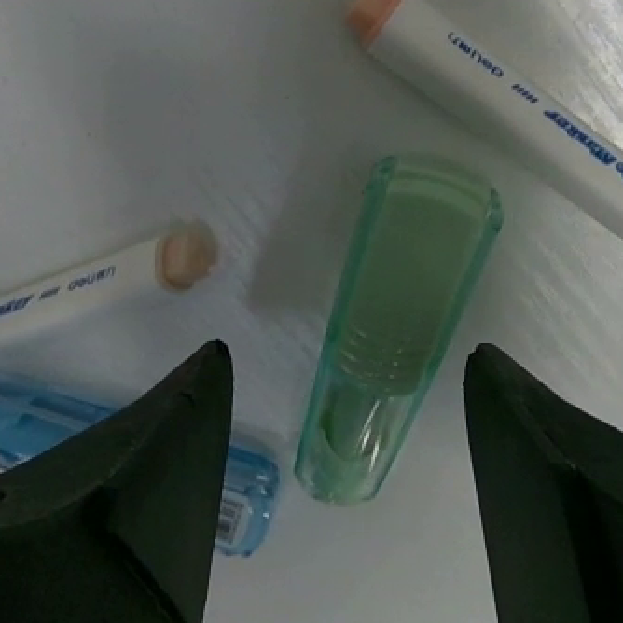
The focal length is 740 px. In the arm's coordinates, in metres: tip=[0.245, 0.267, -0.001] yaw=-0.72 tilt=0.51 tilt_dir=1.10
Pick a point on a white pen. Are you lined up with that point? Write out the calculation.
White pen: pixel (396, 25)
Going straight down, the gripper lands at: (350, 351)
Gap right in the image ≈ 0.008 m
Gap up in the image ≈ 0.064 m
Image right, in the arm's axes = (cos(yaw), sin(yaw)) = (cos(-0.72), sin(-0.72)) = (0.752, -0.659)
Image up, in the arm's axes = (-sin(yaw), cos(yaw)) = (0.659, 0.752)
Move = gap right · image right + gap up · image up = 0.008 · (0.752, -0.659) + 0.064 · (0.659, 0.752) = (0.048, 0.043) m
New position = tip + move = (0.245, 0.267) + (0.048, 0.043) = (0.293, 0.310) m
Length of the move = √(0.048² + 0.043²) = 0.064 m
Lined up (within 0.02 m)? 0.064 ≥ 0.02, so no
